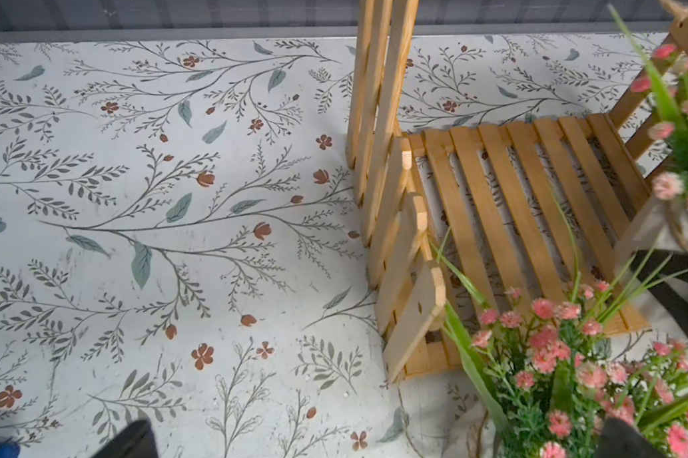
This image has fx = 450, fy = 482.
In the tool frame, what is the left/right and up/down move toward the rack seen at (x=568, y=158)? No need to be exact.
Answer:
Right by 8 inches, down by 4 inches.
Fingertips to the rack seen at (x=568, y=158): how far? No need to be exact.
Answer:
16 inches.
